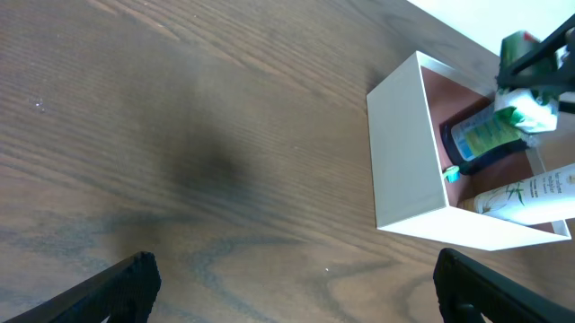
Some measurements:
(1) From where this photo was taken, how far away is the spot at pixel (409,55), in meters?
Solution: 0.504
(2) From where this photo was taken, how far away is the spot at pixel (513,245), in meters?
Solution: 0.344
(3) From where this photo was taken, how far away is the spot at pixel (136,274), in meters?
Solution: 0.083
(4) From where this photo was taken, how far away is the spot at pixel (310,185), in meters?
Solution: 0.307
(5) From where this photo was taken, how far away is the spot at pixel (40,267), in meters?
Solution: 0.190
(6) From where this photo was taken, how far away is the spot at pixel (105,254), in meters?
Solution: 0.208
